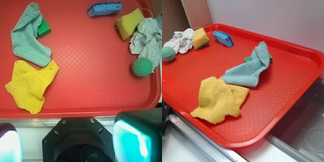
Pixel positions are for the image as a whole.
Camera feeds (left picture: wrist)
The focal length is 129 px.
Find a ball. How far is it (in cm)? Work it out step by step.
Location: (141, 66)
Edge pixels: (131, 66), (152, 68)
Size in the image = sqrt((152 - 131)^2 + (68 - 66)^2) = 21 px
Physical size ≈ 4.2 cm
Distance from the camera = focal length * physical size / size in the image = 129 * 4.2 / 21 = 25.8 cm
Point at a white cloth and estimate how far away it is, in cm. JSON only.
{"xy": [149, 40], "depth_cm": 27.4}
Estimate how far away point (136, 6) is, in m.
0.305
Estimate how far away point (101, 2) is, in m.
0.277
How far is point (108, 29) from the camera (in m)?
0.302
